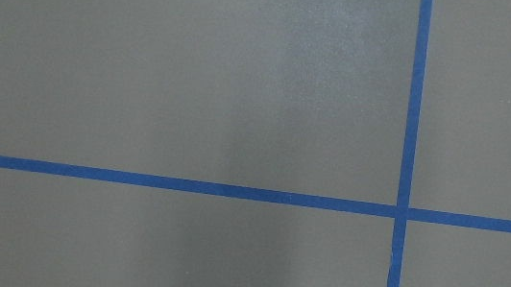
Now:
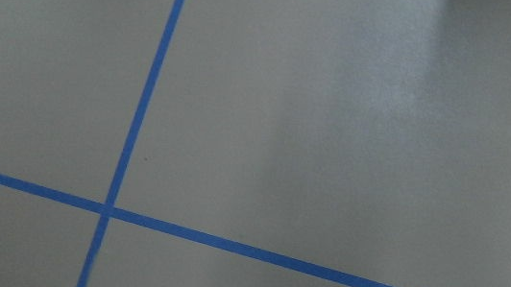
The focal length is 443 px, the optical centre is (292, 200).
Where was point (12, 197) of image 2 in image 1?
out of view
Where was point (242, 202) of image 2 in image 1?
[85, 122]
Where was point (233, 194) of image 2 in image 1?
[74, 115]
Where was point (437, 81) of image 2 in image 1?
out of view
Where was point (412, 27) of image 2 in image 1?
out of view
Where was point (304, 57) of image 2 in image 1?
out of view
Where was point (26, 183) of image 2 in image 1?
out of view
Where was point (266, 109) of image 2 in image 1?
[98, 20]
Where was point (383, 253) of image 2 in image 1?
[237, 155]
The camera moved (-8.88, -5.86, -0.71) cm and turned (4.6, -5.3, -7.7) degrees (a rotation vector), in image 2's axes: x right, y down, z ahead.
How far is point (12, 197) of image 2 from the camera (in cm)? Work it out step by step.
Match in image 1: out of view, so can't triangulate
Estimated depth: about 43.8 cm
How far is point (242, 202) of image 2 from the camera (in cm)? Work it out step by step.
Match in image 1: (85, 122)
Lens distortion: small
Corrected for the turn = (85, 122) rotated by (-4.6, 5.3, 7.7) degrees = (144, 137)
Disparity in x = 144 - 242 = -98 px
Pixels from centre = 144 - 292 = -148 px
Depth = (focal length * move right - pixels from centre * move ahead) / disparity = (443 * (-8.88) - (-148) * (-0.71)) / (-98) = (-3933.84 - 105.08) / (-98) = -4038.92 / (-98) = 41.2 cm
